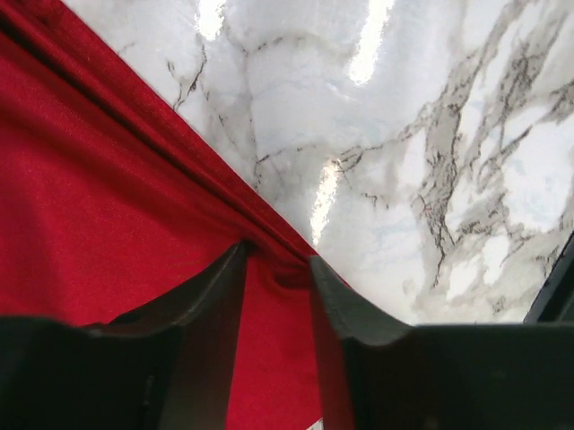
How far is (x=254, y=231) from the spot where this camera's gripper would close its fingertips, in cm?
1.6

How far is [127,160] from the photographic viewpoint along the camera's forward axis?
135mm

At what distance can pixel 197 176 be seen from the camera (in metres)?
0.14

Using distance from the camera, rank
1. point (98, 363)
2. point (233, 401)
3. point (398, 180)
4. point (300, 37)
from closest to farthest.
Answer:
point (98, 363) < point (300, 37) < point (398, 180) < point (233, 401)

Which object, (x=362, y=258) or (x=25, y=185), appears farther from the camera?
(x=362, y=258)

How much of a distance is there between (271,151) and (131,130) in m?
0.05

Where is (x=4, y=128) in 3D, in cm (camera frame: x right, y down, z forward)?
(-10.5, -3.3, 12.7)

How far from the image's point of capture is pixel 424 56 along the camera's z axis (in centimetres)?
13.8

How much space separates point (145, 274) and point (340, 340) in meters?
0.12

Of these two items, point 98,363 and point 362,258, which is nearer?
point 98,363

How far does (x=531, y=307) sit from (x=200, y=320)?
18.9 centimetres

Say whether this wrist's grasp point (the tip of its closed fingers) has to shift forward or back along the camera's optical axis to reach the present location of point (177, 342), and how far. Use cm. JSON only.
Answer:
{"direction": "back", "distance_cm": 8.6}

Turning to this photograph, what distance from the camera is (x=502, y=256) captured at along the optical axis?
175 millimetres

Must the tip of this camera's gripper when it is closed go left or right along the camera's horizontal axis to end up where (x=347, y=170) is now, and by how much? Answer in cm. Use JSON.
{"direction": "right", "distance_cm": 3.1}

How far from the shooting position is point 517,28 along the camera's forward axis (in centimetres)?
13.8

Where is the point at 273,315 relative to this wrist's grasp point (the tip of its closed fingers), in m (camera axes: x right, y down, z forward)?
(-0.001, 0.027, 0.018)

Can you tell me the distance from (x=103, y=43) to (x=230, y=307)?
10.3cm

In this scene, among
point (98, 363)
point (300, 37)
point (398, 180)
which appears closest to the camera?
point (98, 363)

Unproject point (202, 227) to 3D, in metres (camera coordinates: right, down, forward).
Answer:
(-0.037, 0.004, 0.150)

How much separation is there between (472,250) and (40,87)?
195 millimetres

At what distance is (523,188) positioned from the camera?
0.534 ft

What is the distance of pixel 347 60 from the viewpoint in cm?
13.5

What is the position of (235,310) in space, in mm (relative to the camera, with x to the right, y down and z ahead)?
(-19, 32, 124)

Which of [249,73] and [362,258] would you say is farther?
[362,258]

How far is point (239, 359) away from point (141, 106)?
12.3cm

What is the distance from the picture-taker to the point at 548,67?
5.69 inches

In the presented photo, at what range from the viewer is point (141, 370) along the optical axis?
4.9cm
